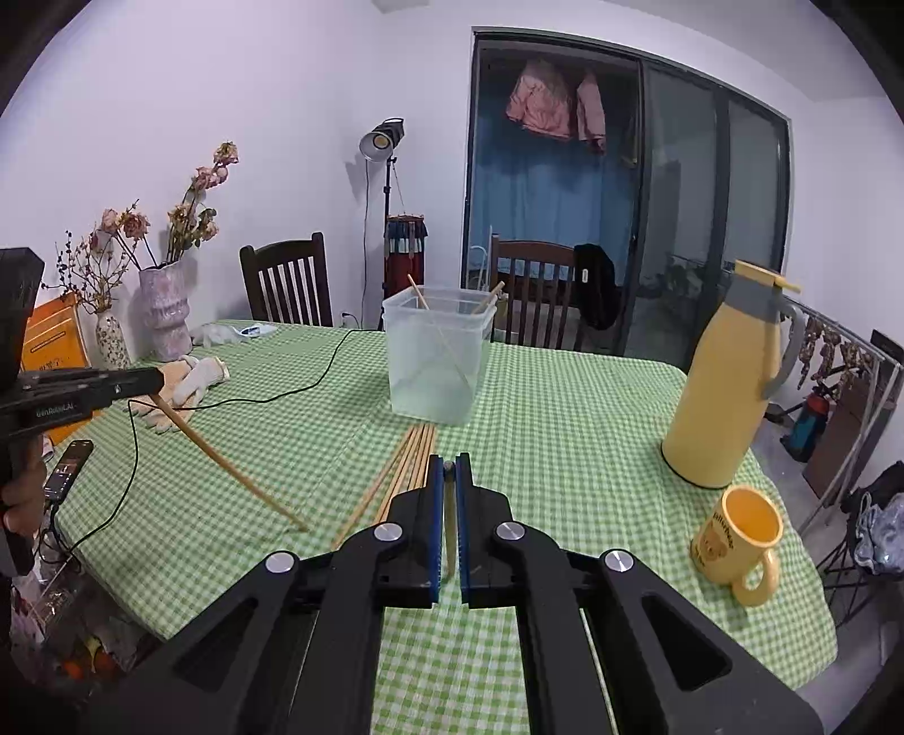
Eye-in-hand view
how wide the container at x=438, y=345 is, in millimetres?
141mm.

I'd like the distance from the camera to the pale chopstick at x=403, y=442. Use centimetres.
47.7cm.

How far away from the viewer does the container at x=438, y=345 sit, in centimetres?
47.2cm.

